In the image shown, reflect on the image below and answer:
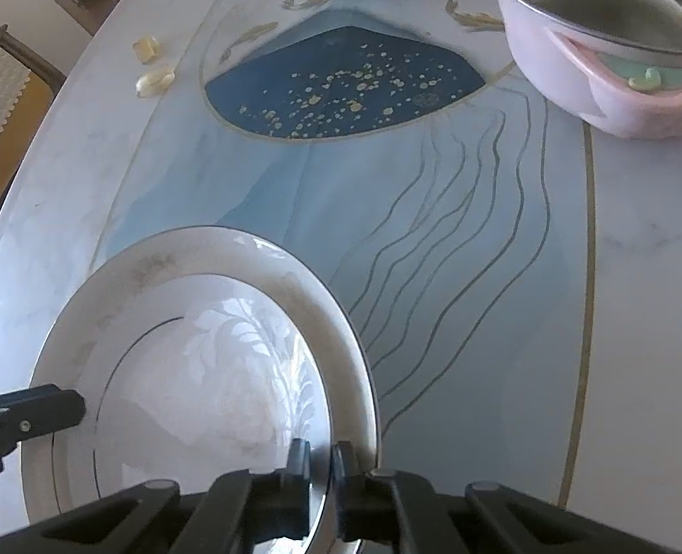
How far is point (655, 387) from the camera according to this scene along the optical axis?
155mm

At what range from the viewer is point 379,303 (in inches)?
8.18

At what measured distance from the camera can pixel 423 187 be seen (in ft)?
0.733

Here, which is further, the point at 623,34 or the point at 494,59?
the point at 494,59

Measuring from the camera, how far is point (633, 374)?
16.0cm

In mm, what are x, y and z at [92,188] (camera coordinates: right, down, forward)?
(-188, -73, 320)

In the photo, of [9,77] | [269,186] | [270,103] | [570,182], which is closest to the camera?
[570,182]

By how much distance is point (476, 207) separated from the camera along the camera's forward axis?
8.27 inches

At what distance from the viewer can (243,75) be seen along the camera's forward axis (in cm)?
30.6

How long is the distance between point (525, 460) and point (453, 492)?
3.1 cm

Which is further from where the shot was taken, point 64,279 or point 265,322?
point 64,279

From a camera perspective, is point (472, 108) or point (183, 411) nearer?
point (183, 411)

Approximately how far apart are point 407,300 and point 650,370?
0.110 m

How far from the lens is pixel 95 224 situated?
0.301 meters

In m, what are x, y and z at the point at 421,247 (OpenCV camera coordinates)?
(0.036, -0.014, 0.211)

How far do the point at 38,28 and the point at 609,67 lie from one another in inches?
90.61

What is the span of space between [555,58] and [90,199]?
1.032 feet

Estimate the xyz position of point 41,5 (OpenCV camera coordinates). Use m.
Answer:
(-1.330, -1.312, 1.566)

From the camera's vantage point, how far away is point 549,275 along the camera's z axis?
0.613ft

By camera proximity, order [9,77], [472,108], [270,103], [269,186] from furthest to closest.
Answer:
[9,77] → [270,103] → [269,186] → [472,108]

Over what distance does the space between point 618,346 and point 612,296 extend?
21 mm

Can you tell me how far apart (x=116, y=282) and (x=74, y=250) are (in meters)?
0.134

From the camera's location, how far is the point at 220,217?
0.260m
